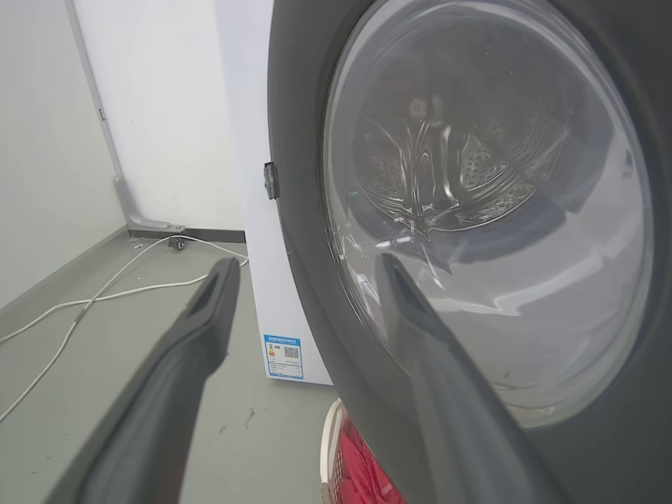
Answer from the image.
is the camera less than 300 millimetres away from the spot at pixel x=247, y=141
no
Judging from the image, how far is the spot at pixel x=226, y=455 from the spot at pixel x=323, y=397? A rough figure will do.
~196 millimetres
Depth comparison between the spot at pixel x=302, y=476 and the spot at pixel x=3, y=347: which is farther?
the spot at pixel x=3, y=347
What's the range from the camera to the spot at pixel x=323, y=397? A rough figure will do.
~671 millimetres
